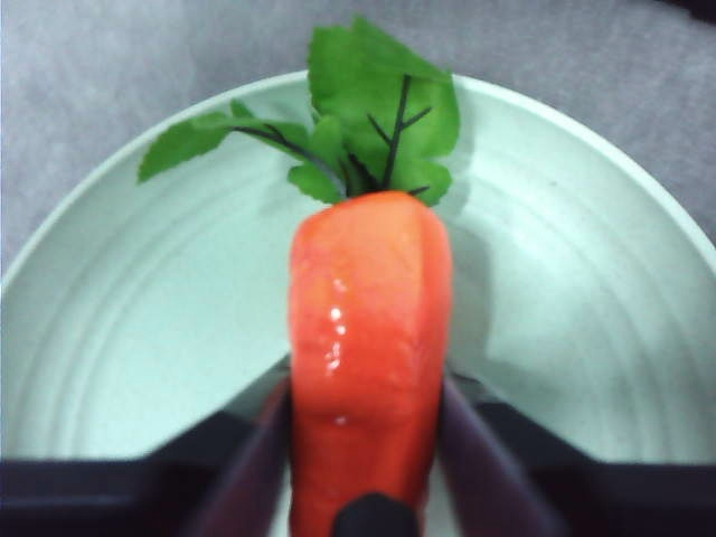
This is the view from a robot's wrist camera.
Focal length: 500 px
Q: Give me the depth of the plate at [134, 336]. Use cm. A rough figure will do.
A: About 16 centimetres
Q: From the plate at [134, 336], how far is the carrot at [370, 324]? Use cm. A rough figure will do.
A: About 10 centimetres
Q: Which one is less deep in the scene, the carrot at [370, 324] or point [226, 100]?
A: The carrot at [370, 324]
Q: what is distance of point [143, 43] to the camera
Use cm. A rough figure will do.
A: About 20 centimetres
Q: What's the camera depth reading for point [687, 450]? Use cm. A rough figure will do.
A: About 12 centimetres
